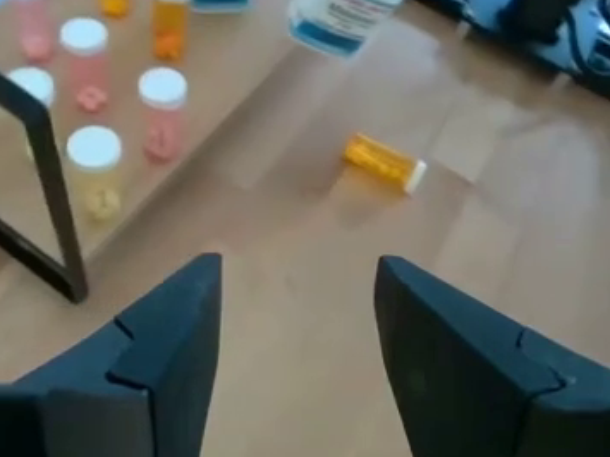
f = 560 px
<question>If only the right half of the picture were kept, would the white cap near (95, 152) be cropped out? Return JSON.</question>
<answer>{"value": "yes"}</answer>
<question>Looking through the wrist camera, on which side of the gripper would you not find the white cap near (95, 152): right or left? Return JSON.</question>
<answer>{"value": "right"}</answer>
